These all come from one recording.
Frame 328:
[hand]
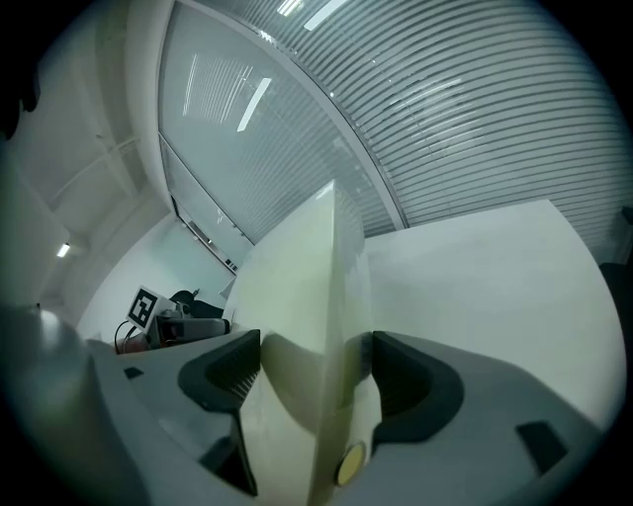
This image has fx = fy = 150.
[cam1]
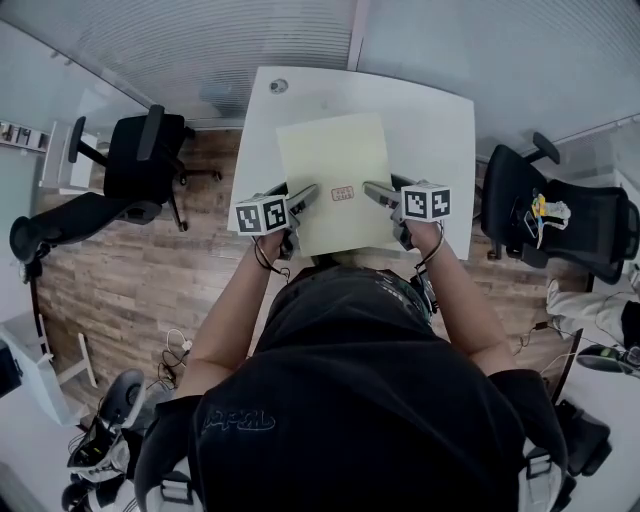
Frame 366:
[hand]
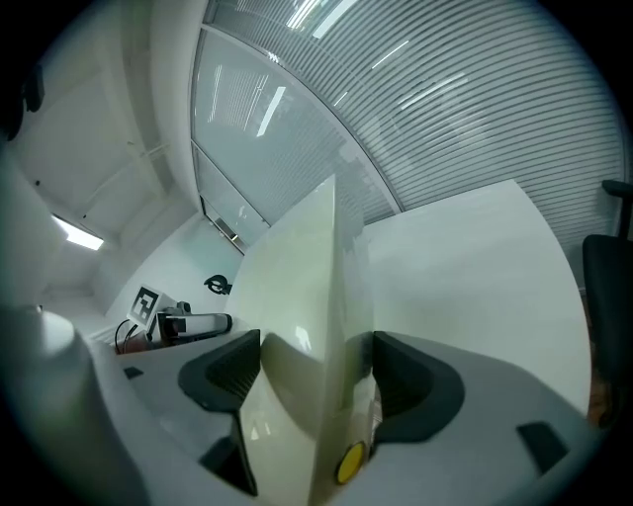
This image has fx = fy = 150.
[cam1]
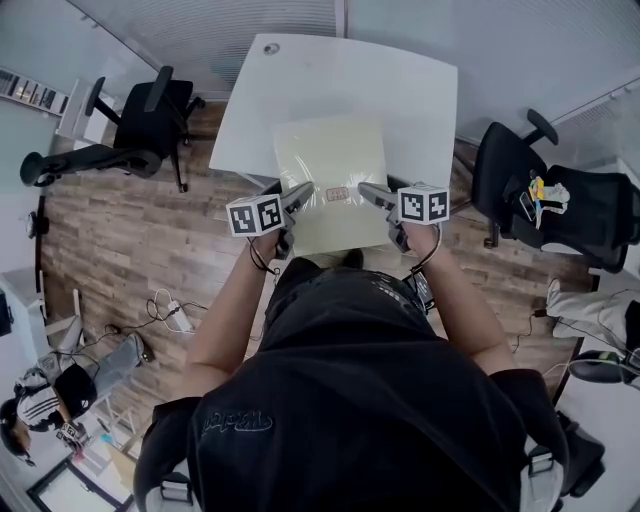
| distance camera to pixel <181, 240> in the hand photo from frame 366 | 2397 millimetres |
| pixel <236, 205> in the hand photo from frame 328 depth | 911 millimetres |
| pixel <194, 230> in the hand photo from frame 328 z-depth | 2382 millimetres |
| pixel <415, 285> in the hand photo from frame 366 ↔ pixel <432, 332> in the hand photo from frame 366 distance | 123 millimetres |
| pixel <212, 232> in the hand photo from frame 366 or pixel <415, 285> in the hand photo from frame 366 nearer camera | Pixel <415, 285> in the hand photo from frame 366 |
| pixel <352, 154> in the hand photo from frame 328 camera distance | 403 millimetres |
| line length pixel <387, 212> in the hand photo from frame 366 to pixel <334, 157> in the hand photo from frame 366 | 358 millimetres |
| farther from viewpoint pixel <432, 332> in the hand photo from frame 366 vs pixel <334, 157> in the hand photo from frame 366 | Pixel <334, 157> in the hand photo from frame 366 |
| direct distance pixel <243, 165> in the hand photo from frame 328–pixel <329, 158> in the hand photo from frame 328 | 462 millimetres |
